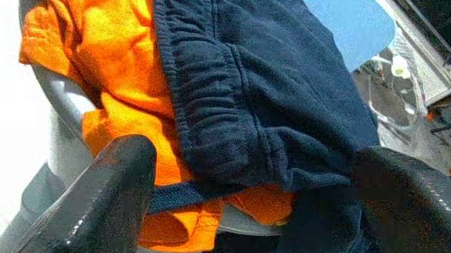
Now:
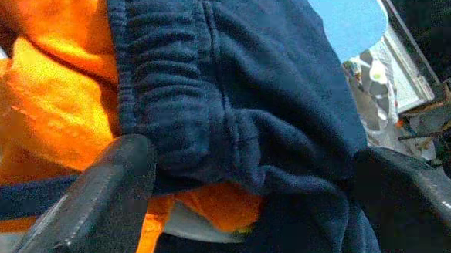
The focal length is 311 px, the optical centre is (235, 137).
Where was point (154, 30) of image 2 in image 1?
[197, 75]
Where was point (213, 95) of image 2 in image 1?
[247, 118]
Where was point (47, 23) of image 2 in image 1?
[121, 79]
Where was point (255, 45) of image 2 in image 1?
[274, 76]
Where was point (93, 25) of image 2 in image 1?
[151, 75]
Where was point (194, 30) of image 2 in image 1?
[226, 71]
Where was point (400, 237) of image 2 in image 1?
on the gripper
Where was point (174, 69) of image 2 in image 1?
[216, 103]
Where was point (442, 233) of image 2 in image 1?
on the gripper
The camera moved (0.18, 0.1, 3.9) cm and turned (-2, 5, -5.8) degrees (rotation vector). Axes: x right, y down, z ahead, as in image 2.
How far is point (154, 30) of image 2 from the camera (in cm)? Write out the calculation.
Match in image 1: (197, 75)
Lens distortion: small
With the camera's turn undone = (197, 75) rotated by (2, -5, 5.8) degrees = (176, 58)
Parallax in y = 58 - 30 = 28 px
Pixels from centre = 58 - 137 = -79 px
Depth = (focal length × move down - pixels from centre × move ahead) / parallax = (311 × 0.1 - (-79) × 3.9) / 28 = (31.1 - (-308.1)) / 28 = 339.2 / 28 = 12.1 cm
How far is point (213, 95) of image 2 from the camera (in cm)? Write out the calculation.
Match in image 1: (247, 118)
Lens distortion: small
With the camera's turn undone = (247, 118) rotated by (2, -5, 5.8) degrees = (222, 107)
Parallax in y = 107 - 95 = 12 px
Pixels from centre = 107 - 137 = -30 px
Depth = (focal length × move down - pixels from centre × move ahead) / parallax = (311 × 0.1 - (-30) × 3.9) / 12 = (31.1 - (-117)) / 12 = 148.1 / 12 = 12.3 cm
